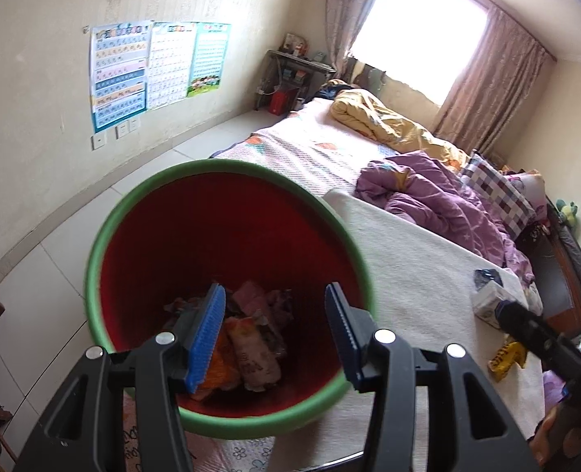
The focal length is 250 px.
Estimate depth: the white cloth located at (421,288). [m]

0.31 meters

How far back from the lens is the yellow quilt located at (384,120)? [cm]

169 centimeters

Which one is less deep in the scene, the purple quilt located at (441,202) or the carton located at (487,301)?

The carton

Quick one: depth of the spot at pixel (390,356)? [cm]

7 centimeters

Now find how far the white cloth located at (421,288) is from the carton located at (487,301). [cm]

13 centimeters

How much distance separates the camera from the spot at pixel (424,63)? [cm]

196 centimeters

